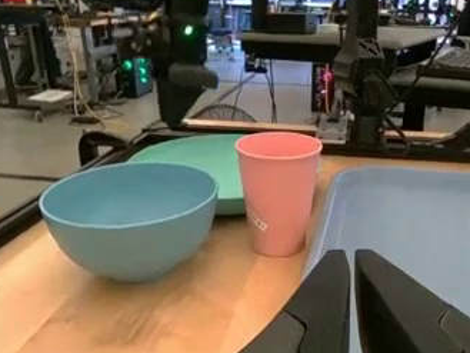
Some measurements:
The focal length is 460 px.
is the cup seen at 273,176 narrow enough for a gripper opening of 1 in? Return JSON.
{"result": false}
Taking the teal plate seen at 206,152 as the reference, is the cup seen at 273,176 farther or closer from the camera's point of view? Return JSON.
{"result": "closer"}
